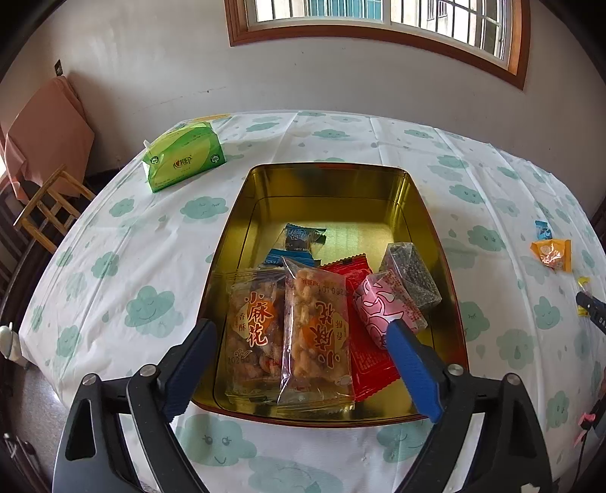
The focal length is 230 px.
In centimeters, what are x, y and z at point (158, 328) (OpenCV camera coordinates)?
(-13.7, 6.7, 18.5)

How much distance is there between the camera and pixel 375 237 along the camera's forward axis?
23.9cm

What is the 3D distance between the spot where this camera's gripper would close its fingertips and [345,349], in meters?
0.037

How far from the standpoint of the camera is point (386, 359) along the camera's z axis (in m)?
0.145

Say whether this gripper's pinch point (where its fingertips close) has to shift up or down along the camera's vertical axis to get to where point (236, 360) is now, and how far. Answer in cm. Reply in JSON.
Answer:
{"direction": "down", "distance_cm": 3.1}

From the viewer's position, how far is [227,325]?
5.96 inches

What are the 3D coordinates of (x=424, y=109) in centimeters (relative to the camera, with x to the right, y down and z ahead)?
(61.8, -74.4, 88.0)

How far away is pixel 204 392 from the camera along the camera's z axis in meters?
0.127

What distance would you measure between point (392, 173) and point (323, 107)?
3.359 feet

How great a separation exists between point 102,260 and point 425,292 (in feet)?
1.258

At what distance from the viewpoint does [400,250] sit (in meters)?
0.177

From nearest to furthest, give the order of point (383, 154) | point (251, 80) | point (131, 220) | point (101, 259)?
point (101, 259)
point (131, 220)
point (383, 154)
point (251, 80)

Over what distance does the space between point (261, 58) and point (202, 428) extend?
4.375 ft

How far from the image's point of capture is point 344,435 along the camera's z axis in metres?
0.130

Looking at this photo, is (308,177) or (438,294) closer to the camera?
(438,294)

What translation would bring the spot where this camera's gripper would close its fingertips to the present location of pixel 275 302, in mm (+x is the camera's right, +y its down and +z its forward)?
(-17, -5, 24)

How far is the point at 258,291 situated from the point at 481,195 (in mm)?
363

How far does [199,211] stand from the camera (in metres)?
0.280

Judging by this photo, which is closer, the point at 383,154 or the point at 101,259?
the point at 101,259

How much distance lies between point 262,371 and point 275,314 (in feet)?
0.124

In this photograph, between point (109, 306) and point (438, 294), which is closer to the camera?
point (438, 294)

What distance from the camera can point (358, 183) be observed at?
25.0cm

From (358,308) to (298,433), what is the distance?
0.102 meters

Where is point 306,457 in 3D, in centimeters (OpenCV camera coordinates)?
(0.3, 14.2, 12.1)

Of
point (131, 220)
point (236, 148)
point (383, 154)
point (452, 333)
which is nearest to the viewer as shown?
point (452, 333)

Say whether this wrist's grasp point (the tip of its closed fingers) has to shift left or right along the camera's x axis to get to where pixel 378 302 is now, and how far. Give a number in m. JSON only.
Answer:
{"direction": "right", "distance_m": 0.050}

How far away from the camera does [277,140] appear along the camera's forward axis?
38.3 cm
